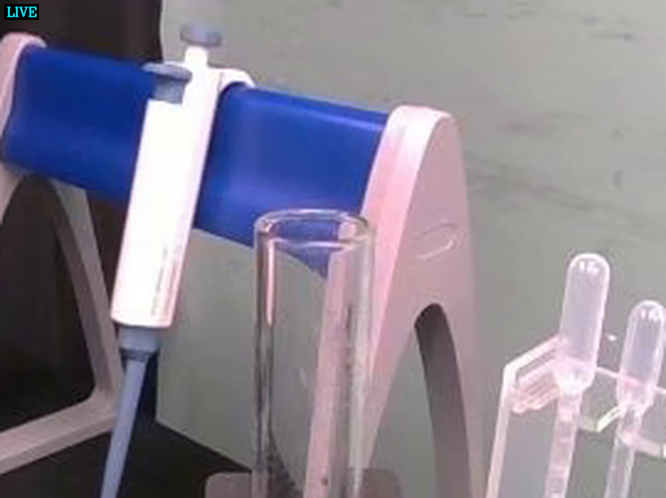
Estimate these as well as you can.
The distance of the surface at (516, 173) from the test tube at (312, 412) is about 71 centimeters.
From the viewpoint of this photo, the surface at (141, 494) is 61 centimeters away.
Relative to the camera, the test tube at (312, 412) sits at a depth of 13 centimeters.
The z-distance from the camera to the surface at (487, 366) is 89 centimeters.
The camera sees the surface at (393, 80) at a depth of 87 centimeters.
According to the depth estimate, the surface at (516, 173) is 82 centimeters from the camera.
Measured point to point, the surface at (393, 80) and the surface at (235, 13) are 19 centimeters apart.
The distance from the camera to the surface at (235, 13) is 95 centimeters.
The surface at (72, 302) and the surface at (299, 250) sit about 94 centimeters from each other.
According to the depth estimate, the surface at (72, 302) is 103 centimeters from the camera.
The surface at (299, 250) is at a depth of 13 centimeters.
